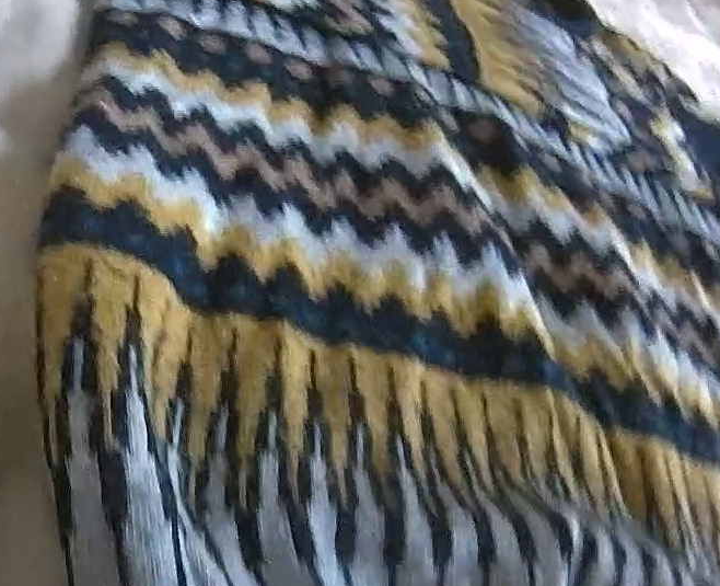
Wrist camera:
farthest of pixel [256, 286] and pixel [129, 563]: Pixel [256, 286]
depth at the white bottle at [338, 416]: No white bottle visible
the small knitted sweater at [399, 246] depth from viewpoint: 9.9 inches
